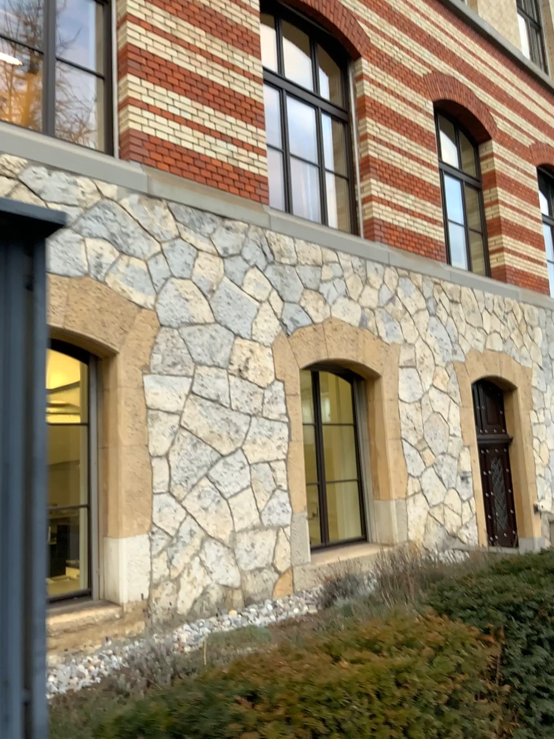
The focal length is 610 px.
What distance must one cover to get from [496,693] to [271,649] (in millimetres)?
785

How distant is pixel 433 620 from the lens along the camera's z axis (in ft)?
6.76

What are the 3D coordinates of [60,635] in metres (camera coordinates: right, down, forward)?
(-1.47, 1.87, 4.19)

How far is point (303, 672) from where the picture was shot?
1.58 m

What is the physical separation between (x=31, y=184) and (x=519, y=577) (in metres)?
3.92

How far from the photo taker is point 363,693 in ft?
5.14

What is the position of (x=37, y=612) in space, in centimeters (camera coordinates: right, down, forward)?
(-51, 53, 131)

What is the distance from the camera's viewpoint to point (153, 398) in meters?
4.79

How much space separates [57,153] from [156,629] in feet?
11.8

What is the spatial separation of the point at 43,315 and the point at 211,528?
12.6ft

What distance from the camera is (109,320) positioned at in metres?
4.66

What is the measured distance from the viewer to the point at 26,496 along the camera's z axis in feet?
4.29

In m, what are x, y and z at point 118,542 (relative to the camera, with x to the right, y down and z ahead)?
(-1.18, 1.35, 4.59)

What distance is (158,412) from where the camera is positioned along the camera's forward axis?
4816 mm

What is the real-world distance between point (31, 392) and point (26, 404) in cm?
3

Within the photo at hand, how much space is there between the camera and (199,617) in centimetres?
460

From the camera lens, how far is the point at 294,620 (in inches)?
112
